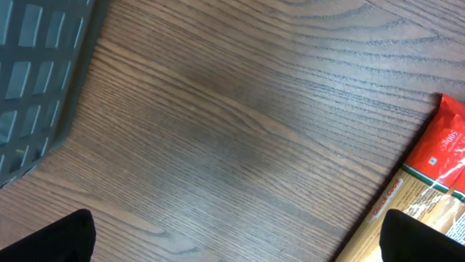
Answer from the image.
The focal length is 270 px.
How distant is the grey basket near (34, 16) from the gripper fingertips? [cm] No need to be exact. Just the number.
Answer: 17
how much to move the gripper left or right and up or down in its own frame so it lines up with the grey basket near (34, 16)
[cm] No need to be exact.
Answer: 12 left, 6 up
